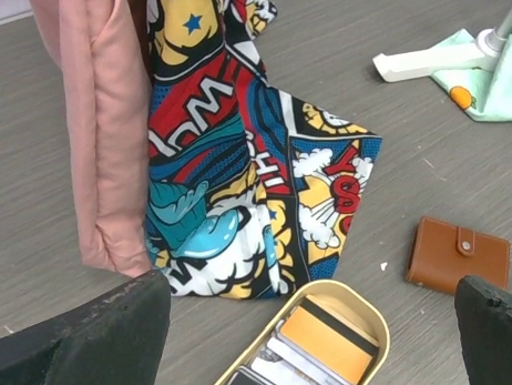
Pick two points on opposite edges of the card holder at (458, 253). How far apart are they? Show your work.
True size: about 10.5 cm
Edge pixels: (413, 248), (508, 276)
Size in the image = sqrt((508 - 413)^2 + (276 - 248)^2) = 99 px
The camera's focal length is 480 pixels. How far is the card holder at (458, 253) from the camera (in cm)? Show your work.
Distance = focal length * true size / size in the image = 480 * 10.5 / 99 = 50.9 cm
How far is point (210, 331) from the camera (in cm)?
46.3
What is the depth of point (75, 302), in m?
0.46
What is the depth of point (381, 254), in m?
0.53
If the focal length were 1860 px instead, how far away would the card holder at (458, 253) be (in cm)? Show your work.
Distance = focal length * true size / size in the image = 1860 * 10.5 / 99 = 197.3 cm
